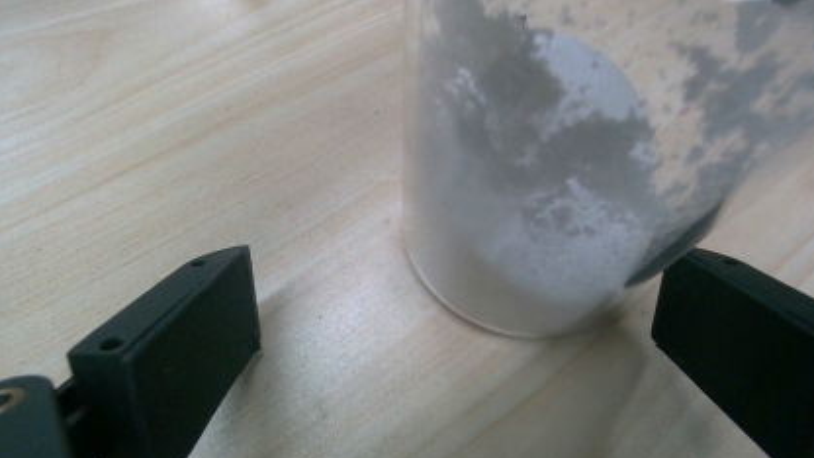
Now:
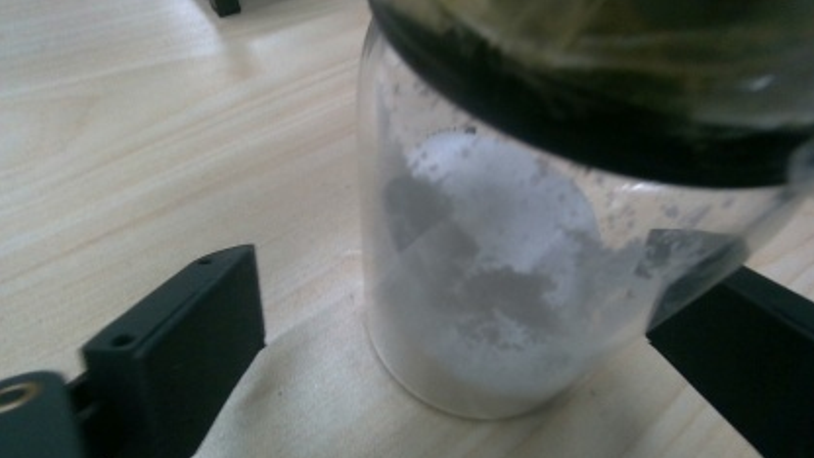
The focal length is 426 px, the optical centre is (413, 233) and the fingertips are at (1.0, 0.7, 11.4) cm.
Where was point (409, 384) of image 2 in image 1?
[454, 303]
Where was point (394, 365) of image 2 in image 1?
[438, 283]
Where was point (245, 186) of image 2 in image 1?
[270, 115]
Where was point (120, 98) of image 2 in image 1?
[134, 32]
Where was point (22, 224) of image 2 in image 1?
[51, 162]
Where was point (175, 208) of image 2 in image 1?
[200, 139]
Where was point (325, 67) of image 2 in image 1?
out of view
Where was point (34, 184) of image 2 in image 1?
[57, 121]
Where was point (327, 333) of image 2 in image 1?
[364, 258]
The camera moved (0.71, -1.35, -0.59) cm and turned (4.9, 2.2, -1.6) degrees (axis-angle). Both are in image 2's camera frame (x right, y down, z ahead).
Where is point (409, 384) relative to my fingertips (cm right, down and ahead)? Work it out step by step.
Match in image 1: (454, 303)
Lens distortion: small
Corrected for the turn = (454, 303) rotated by (-4.9, -2.2, 1.6) degrees = (436, 342)
Parallax in y = 342 - 384 = -42 px
Pixels from centre = 342 - 233 = 109 px
Depth = (focal length * move down - pixels from centre * move ahead) / parallax = (426 * (-1.35) - 109 * (-0.59)) / (-42) = (-575.1 - (-64.31)) / (-42) = -510.79 / (-42) = 12.2 cm
Right of the camera = (x - centre x) * depth / focal length = (409 - 413) * 12.2 / 426 = -0.1 cm
Down from the camera = (y - centre y) * depth / focal length = (384 - 233) * 12.2 / 426 = 4.3 cm
Offset = (right, down, depth) - fingertips = (-0.1, 4.3, 12.2) - (1.0, 0.7, 11.4) = (-1.1, 3.6, 0.8) cm
Between the fingers? no
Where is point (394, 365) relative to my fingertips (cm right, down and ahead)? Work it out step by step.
Match in image 1: (438, 283)
Lens distortion: small
Corrected for the turn = (438, 283) rotated by (-4.9, -2.2, 1.6) degrees = (420, 321)
Parallax in y = 321 - 365 = -44 px
Pixels from centre = 321 - 233 = 88 px
Depth = (focal length * move down - pixels from centre * move ahead) / parallax = (426 * (-1.35) - 88 * (-0.59)) / (-44) = (-575.1 - (-51.92)) / (-44) = -523.18 / (-44) = 11.9 cm
Right of the camera = (x - centre x) * depth / focal length = (394 - 413) * 11.9 / 426 = -0.5 cm
Down from the camera = (y - centre y) * depth / focal length = (365 - 233) * 11.9 / 426 = 3.7 cm
Offset = (right, down, depth) - fingertips = (-0.5, 3.7, 11.9) - (1.0, 0.7, 11.4) = (-1.5, 3.0, 0.5) cm
Between the fingers? no
